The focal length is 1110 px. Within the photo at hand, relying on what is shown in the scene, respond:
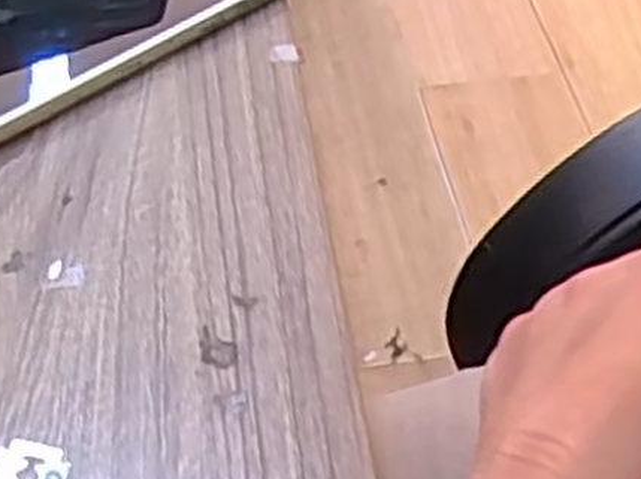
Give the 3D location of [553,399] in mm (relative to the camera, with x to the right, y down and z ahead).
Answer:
(40, 28, 197)

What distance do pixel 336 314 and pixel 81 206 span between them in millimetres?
82

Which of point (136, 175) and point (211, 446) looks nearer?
point (211, 446)

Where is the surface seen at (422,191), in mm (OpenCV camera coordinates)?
(119, -56, 1324)

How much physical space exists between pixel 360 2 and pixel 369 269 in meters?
0.438

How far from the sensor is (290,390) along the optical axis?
11.05 inches

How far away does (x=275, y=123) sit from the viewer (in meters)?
0.341

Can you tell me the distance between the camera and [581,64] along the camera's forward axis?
1444 millimetres

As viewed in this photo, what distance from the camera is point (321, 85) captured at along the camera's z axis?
1427mm

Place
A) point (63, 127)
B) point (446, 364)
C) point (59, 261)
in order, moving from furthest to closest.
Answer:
point (446, 364), point (63, 127), point (59, 261)

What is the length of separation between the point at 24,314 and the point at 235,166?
0.077 m

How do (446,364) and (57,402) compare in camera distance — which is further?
(446,364)

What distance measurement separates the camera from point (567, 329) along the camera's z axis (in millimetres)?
216

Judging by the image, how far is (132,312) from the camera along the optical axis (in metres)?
0.295

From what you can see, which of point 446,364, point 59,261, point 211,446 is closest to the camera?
point 211,446

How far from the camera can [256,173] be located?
32.8cm

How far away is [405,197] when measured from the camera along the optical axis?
131.9 cm

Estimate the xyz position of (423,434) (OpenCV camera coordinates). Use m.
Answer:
(0.040, 0.076, 0.436)

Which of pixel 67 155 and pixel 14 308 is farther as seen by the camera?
pixel 67 155

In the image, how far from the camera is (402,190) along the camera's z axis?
4.342 ft

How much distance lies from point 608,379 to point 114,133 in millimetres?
191

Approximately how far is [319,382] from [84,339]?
0.063 m
